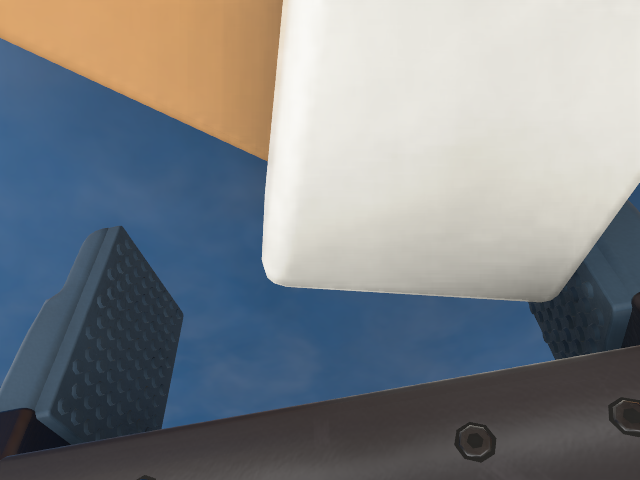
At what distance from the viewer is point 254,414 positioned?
2.70 inches

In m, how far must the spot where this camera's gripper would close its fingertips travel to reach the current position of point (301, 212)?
0.07

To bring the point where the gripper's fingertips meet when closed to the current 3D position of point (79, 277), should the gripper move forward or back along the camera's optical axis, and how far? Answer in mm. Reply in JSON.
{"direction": "back", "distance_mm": 20}

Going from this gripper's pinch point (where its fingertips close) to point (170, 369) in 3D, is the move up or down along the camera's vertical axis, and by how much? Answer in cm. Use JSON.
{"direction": "down", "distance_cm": 3.6}

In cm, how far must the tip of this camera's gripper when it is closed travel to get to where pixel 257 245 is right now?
7.0

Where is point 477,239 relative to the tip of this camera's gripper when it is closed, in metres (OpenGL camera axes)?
(0.022, -0.001, 0.062)

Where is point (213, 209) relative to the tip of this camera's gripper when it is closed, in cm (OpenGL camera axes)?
(-4.0, 1.0, -5.2)

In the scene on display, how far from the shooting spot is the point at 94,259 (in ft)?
0.38

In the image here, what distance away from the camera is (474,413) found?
6.1 cm

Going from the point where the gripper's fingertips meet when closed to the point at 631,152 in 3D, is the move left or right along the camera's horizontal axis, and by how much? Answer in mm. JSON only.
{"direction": "right", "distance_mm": 38}

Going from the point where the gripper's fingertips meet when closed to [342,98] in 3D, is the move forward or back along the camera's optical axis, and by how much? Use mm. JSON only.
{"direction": "back", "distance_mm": 78}

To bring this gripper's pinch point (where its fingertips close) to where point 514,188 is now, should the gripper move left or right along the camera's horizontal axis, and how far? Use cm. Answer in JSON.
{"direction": "right", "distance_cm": 2.5}

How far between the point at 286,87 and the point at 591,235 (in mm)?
48

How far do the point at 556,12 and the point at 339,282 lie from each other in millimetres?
44

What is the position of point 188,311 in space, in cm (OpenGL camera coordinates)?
(-5.9, -3.2, -22.2)

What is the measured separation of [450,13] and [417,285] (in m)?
0.04

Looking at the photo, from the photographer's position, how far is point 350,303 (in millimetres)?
224

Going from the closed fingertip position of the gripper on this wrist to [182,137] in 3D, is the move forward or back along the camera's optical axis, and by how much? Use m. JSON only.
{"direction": "forward", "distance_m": 0.031}

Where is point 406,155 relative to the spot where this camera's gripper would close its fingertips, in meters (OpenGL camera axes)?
(0.010, 0.009, 0.072)

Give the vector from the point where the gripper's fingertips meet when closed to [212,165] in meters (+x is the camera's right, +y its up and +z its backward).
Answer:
(-0.038, 0.025, -0.039)
